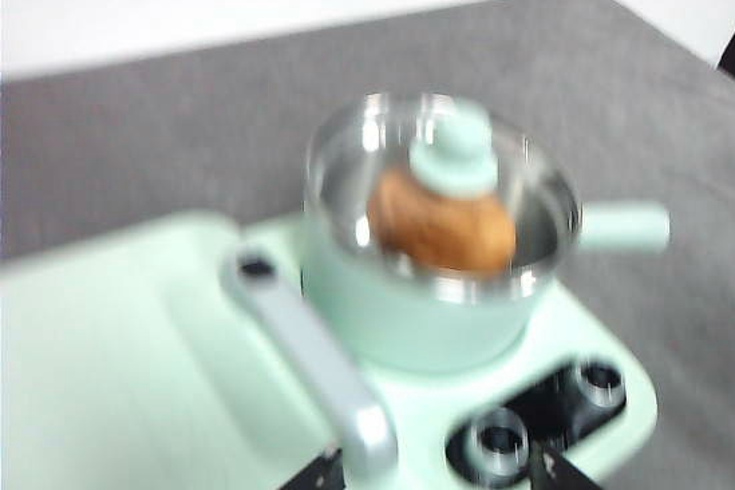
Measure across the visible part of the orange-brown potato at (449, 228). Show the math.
Actual span ≈ 9.0 cm
Opposite edges: (368, 206), (515, 247)
Span in the image = √((515 - 368)² + (247 - 206)²) = 153 px
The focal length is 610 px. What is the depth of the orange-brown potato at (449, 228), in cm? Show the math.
Distance = focal length · actual span / span in the image = 610 · 9.0 / 153 = 35.9 cm
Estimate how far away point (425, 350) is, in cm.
33.3
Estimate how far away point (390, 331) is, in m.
0.325
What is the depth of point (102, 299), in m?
0.320
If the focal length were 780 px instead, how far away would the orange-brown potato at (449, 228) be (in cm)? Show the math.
Distance = focal length · actual span / span in the image = 780 · 9.0 / 153 = 45.9 cm
